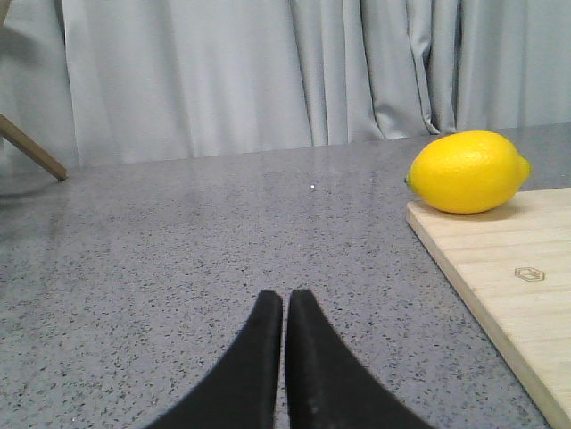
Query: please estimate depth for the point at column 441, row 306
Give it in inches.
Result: 11.1
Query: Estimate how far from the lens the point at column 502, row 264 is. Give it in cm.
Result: 28.7
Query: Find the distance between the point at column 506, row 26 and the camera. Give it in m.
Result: 0.689
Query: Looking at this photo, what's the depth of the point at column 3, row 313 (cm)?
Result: 32.1
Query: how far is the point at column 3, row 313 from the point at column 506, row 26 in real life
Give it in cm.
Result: 74.4
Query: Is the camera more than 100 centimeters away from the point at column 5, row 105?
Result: nope
